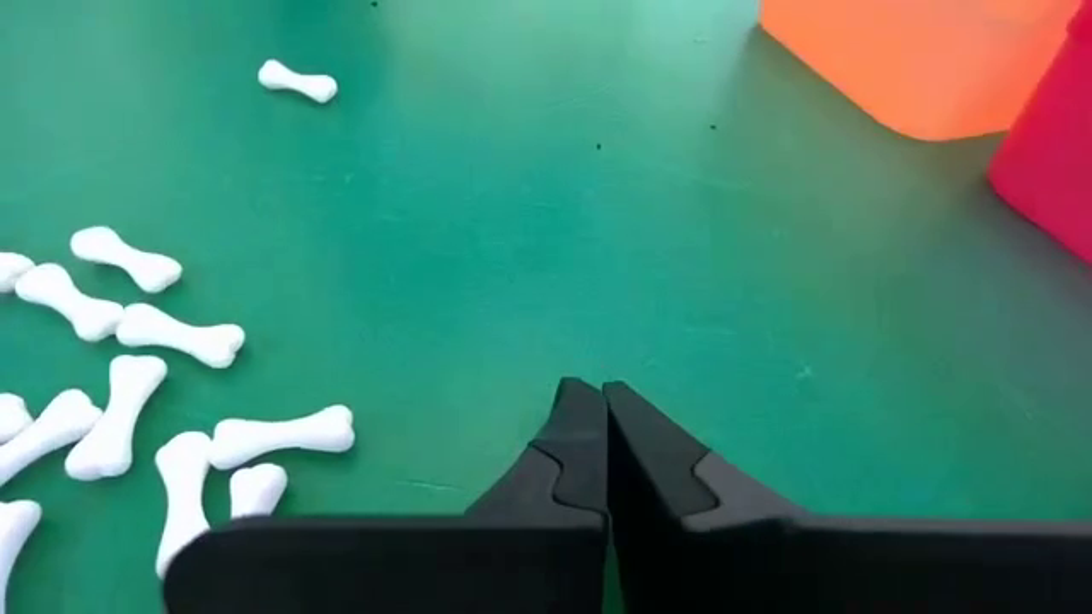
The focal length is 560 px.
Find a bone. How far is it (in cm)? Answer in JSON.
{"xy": [99, 457], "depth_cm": 9.1}
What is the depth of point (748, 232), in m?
0.13
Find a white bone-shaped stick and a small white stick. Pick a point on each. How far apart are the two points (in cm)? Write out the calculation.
White bone-shaped stick: pixel (319, 432), depth: about 9.3 cm
Small white stick: pixel (183, 452), depth: about 9.4 cm
Difference in the image plane: about 2.4 cm
Depth difference = 9.4 - 9.3 = 0.1 cm
Distance = sqrt(difference in the image plane^2 + depth difference^2) = sqrt(2.4^2 + 0.1^2) = 2.4 cm
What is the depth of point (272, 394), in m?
0.10
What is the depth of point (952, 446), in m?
0.10
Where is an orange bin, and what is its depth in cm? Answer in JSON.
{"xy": [939, 62], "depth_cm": 17.9}
